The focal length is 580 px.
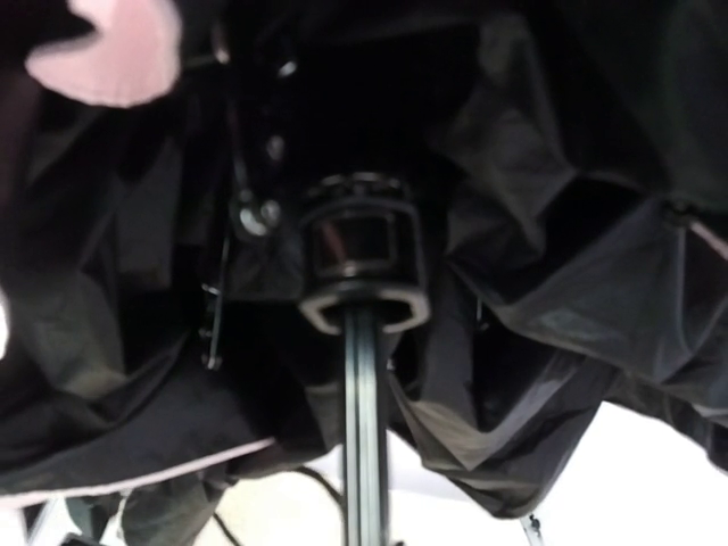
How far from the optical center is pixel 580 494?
853mm

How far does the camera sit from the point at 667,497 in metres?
0.679

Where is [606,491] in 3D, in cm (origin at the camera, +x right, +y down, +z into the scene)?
(37.1, 32.6, 79.7)

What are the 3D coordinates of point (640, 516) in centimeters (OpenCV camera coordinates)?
(38.7, 33.3, 71.2)

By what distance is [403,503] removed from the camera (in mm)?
878

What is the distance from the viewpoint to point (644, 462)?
2.436 feet

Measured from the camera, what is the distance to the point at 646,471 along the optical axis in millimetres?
731

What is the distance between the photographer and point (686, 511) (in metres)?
0.639

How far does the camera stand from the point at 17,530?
0.577 meters

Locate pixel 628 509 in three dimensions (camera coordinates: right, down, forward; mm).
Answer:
(381, 332, 740)

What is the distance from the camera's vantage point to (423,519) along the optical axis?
85.9 centimetres

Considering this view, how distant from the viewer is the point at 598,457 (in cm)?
84.3

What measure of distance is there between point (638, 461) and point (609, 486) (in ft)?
0.232
